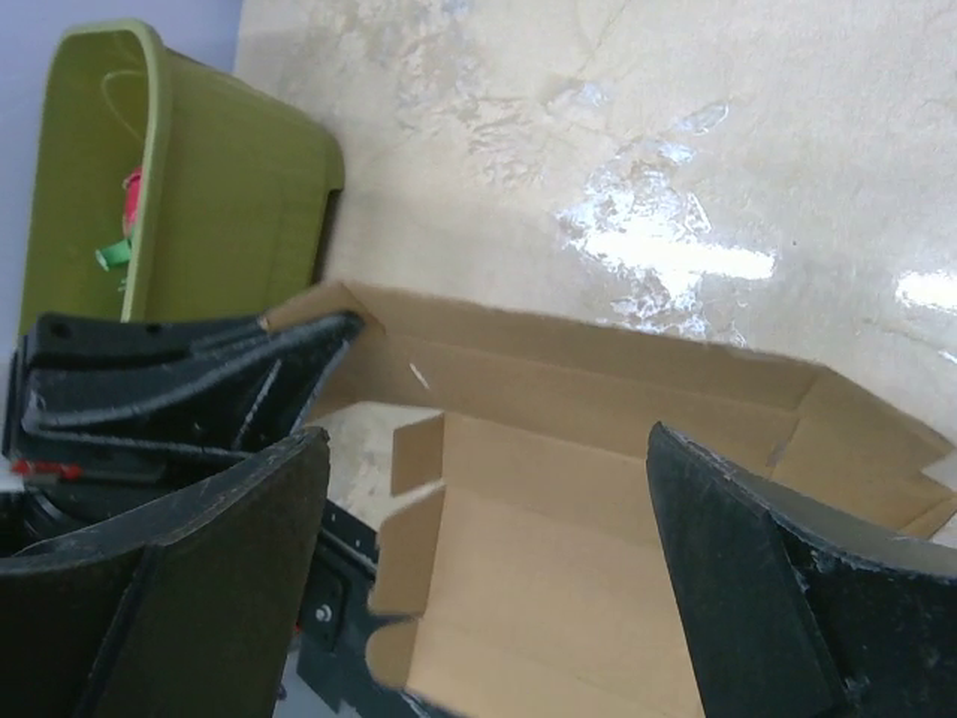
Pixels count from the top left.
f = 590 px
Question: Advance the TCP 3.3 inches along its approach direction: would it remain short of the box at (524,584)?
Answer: No.

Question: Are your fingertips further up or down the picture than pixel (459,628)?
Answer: Up.

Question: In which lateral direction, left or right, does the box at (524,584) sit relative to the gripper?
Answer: Right.

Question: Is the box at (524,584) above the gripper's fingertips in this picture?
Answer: No.

